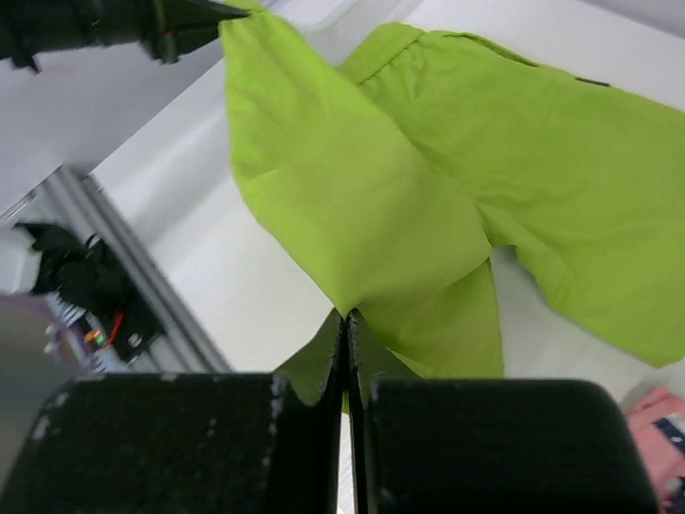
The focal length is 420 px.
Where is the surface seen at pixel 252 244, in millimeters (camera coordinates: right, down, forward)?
(-120, -24, 568)

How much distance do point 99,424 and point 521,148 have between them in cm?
54.7

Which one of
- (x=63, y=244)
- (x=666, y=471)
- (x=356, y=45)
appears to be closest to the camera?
(x=666, y=471)

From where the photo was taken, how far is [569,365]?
41.6 cm

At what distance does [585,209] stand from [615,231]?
39 millimetres

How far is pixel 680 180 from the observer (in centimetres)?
43.6

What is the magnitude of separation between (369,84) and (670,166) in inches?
15.38

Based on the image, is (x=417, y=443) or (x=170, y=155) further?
(x=170, y=155)

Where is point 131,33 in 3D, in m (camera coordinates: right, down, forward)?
(-0.202, -0.221, 0.401)

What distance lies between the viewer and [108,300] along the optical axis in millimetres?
548

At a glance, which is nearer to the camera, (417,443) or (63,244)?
(417,443)

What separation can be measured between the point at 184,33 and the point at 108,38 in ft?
0.23

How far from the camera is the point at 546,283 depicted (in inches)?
16.69

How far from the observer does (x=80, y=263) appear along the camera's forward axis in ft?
1.60

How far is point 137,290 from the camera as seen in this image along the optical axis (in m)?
0.58

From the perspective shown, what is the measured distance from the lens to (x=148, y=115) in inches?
30.48

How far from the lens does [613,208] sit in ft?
1.45

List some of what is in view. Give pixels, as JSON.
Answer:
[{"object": "lime green soft fabric shorts", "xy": [428, 182]}]
